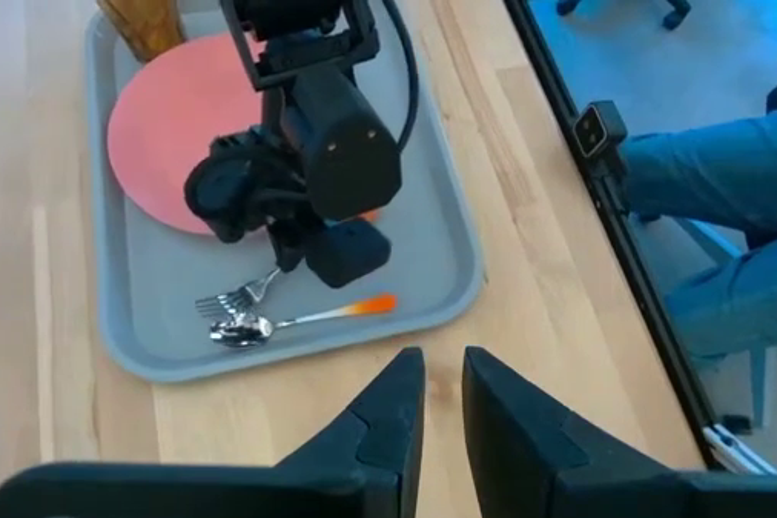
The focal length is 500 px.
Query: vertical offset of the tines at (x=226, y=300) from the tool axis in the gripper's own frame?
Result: down 4.8in
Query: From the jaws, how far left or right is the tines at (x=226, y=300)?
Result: left 6.8in
